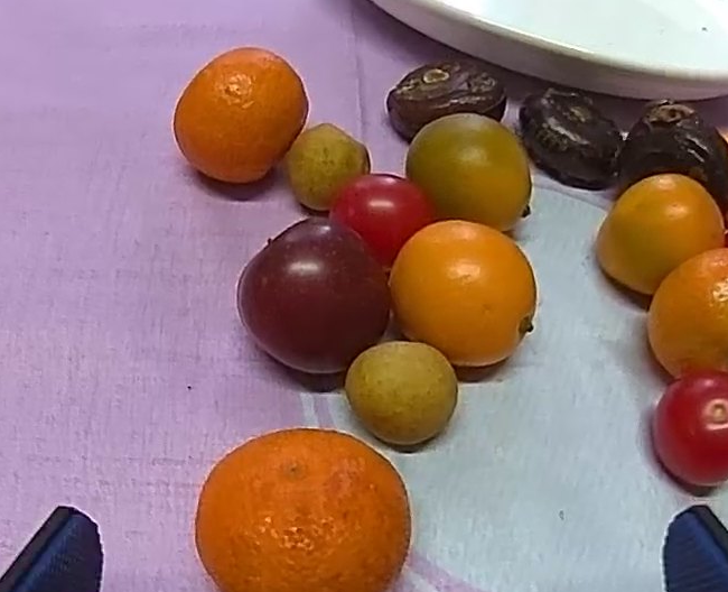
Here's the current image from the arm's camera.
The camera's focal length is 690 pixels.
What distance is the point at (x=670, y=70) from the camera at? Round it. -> It's 0.24 m away.
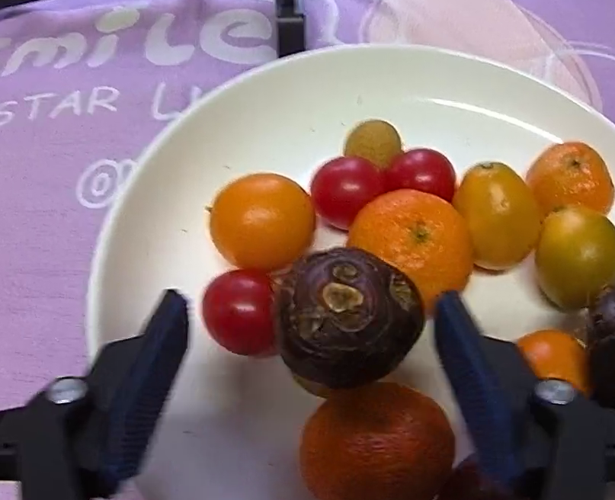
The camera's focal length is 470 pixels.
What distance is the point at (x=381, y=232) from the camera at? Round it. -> It's 0.15 m away.
